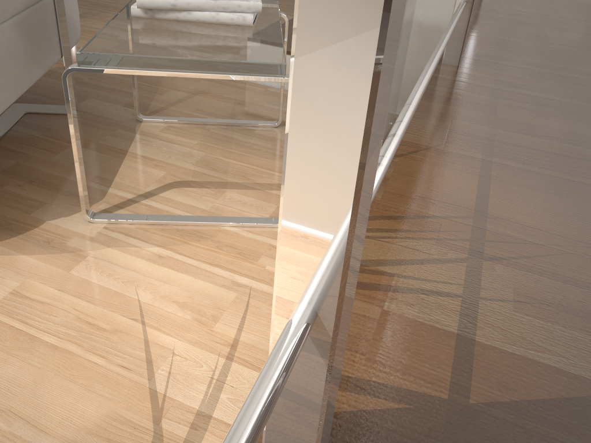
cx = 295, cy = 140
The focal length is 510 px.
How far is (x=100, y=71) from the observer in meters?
0.97

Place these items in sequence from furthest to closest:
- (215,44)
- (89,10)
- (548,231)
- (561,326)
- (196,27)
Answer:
(89,10)
(196,27)
(215,44)
(548,231)
(561,326)

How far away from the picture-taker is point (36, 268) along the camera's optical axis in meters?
1.00

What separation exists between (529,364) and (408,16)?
3.73ft

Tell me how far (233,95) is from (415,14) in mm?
695

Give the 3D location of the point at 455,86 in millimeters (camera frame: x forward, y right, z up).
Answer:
(797, 252, 86)

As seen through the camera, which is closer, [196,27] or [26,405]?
[26,405]

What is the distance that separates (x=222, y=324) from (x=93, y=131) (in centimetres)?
85

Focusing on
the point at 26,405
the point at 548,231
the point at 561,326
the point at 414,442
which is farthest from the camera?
the point at 26,405

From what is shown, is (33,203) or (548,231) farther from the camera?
(33,203)

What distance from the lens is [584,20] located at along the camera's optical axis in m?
1.30

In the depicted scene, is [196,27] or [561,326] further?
[196,27]

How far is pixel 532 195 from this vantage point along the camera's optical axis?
524 millimetres

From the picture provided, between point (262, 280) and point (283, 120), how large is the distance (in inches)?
29.8

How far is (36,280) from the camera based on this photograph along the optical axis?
973 millimetres

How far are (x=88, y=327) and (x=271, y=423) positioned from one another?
750 millimetres

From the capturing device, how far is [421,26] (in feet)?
5.43

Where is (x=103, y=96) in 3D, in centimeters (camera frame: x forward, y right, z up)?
(175, -66, 15)

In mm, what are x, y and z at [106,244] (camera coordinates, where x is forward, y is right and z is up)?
(1078, -403, -222)

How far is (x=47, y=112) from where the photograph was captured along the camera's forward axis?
1600mm

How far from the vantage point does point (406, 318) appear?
0.36 m

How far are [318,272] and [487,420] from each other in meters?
0.18

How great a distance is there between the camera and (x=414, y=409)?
11.8 inches
